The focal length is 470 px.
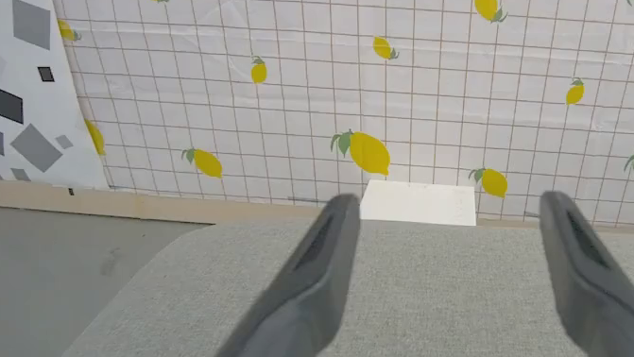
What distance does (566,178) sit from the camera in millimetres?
799

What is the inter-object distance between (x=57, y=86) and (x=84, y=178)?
194 mm

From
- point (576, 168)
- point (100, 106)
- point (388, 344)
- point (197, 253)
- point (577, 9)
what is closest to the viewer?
point (388, 344)

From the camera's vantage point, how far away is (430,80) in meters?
0.792

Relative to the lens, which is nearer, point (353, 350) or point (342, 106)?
point (353, 350)

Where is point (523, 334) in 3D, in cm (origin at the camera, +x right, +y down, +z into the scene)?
(12.9, 10.0, 27.7)

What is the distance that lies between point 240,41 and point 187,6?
0.328 feet

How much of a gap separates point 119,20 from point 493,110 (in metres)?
0.669

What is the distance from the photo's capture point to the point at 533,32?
70.8cm

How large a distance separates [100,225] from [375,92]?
25.78 inches

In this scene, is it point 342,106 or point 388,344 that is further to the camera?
point 342,106

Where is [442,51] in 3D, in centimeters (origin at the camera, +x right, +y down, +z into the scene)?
(20.8, -21.7, 76.3)

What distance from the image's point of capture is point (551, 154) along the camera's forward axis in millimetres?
788

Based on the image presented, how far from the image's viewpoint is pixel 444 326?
29.3cm

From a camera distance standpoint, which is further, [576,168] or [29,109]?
[29,109]

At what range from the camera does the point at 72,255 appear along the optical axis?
3.316ft

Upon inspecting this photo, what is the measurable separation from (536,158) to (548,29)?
233mm

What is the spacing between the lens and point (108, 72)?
3.106 feet

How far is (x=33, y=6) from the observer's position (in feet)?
3.006

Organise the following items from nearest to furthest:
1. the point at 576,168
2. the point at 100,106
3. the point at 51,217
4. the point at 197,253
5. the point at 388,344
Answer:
the point at 388,344 < the point at 197,253 < the point at 576,168 < the point at 100,106 < the point at 51,217

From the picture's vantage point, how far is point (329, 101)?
86.1 cm

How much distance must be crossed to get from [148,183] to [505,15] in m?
0.768

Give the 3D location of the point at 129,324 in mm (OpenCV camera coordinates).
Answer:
(-124, 99, 352)
